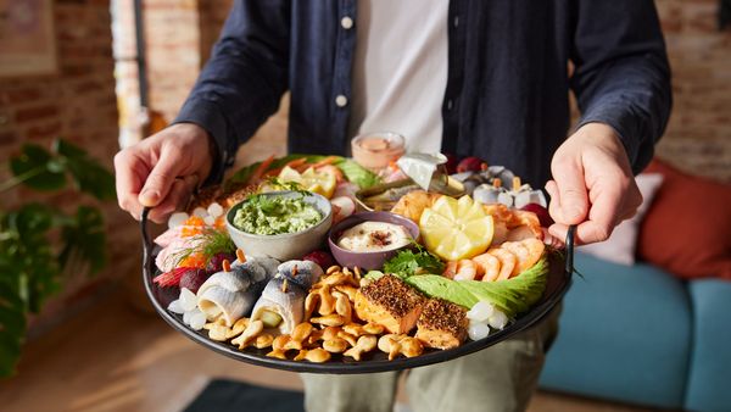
Camera-to-lemon wedge near (456, 228) range (mm)? Roughly is fine.
Answer: 977 millimeters or so.
What distance separates the surface at (401, 351) from the camera (mm)? Roughly is fine.
Answer: 849 millimeters or so.
Tell me how far into the scene the round black serving tray near (374, 356) sits, measured from the camera. Report lengths in mm. Roughly is fine.
Answer: 847 millimeters from the camera.
Range to the surface at (262, 215) (mm)? Roughly is fine.
Answer: I'd estimate 1002 millimeters.
So how far away from us is the purple ceramic bowl near (367, 256) in this picture (mm)? Roughly is fine.
Answer: 948 millimeters, roughly.
Compute the depth of the white ceramic bowl near (288, 239) in camera coordinates. Report lengths in mm. Roughly is fine.
Answer: About 964 millimeters.
If I'm looking through this camera, how far away is the pickled herring roll near (234, 289) (mm)? Roughly is fine.
Answer: The depth is 893 millimeters.
How far off is the surface at (455, 340) from whoever took this picture (mm)? Roughly is fine.
Answer: 848 millimeters from the camera.
